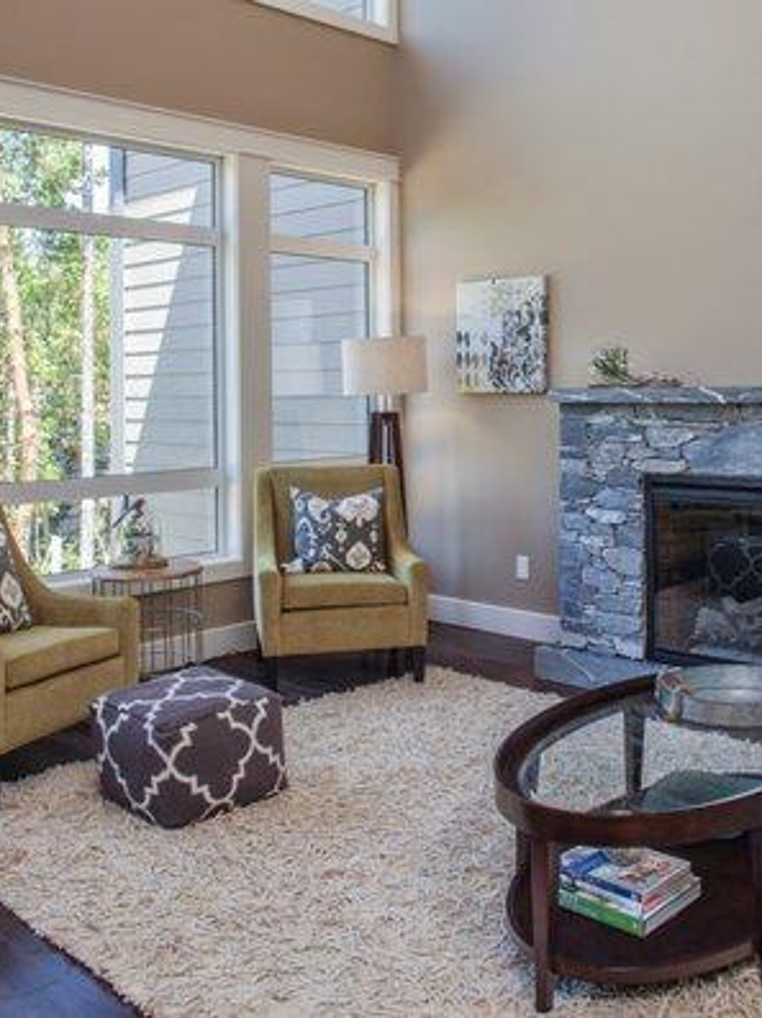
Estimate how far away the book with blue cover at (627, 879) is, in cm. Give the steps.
Opposite edges: (559, 861), (696, 880)
Physical size ~ 31.2 cm
Size in the image = sqrt((696 - 559)**2 + (880 - 861)**2) = 138 px
Focal length ~ 1090 px
Depth = focal length * physical size / size in the image = 1090 * 31.2 / 138 = 246.4 cm
